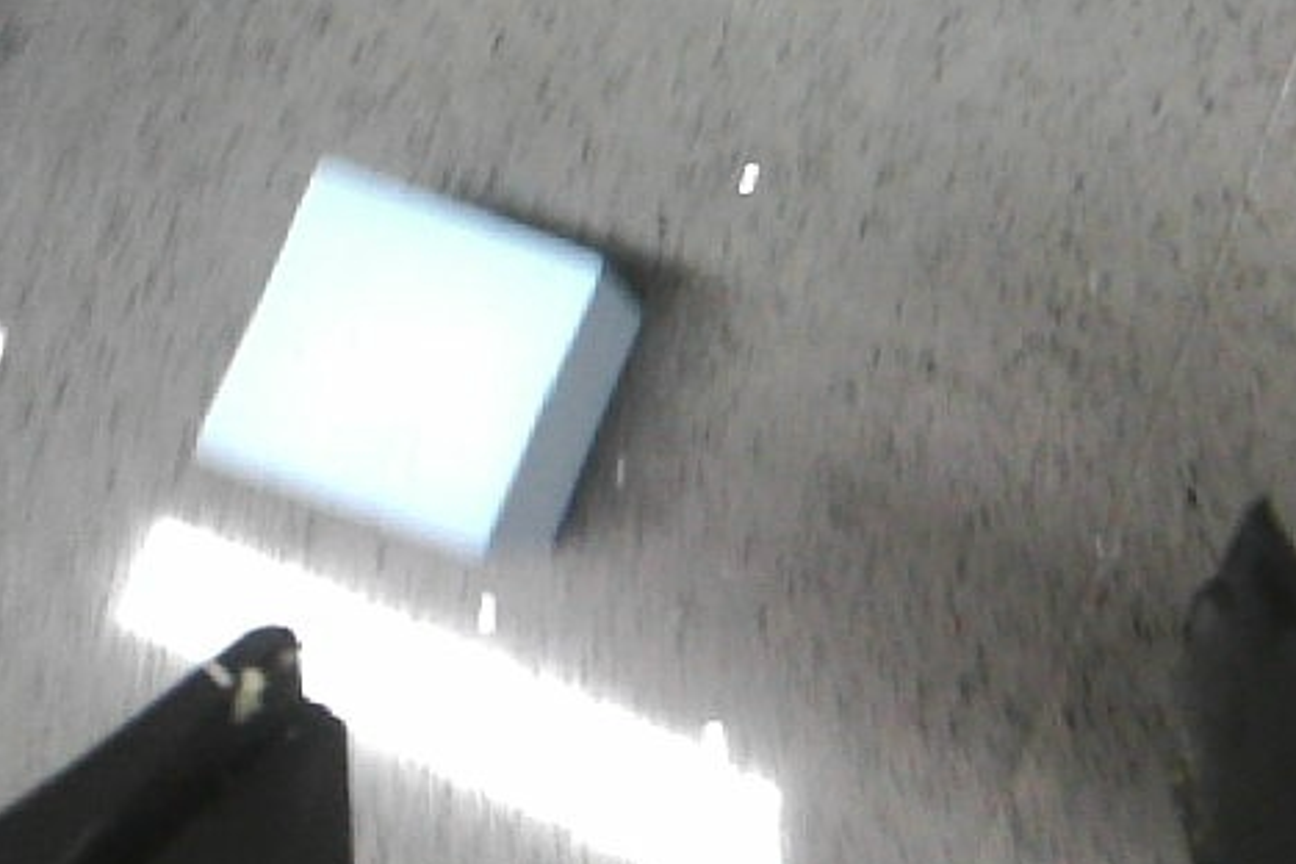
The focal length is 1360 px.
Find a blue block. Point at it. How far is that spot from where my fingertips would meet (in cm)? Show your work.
Where the fingertips would meet: pixel (758, 713), depth ≈ 11.7 cm
Blue block: pixel (433, 350), depth ≈ 25.1 cm
Ahead = object depth − fingertip depth = 25.1 − 11.7 = 13.4 cm
Right of the fingertips ≈ -5.6 cm
Down from the fingertips ≈ -3.0 cm
Straight-line distance = √(ahead² + right² + down²) = √(13.4² + (-5.6)² + (-3.0)²) = 14.8 cm
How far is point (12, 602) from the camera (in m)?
0.31
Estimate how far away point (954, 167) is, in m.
0.31
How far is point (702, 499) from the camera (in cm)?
30.4
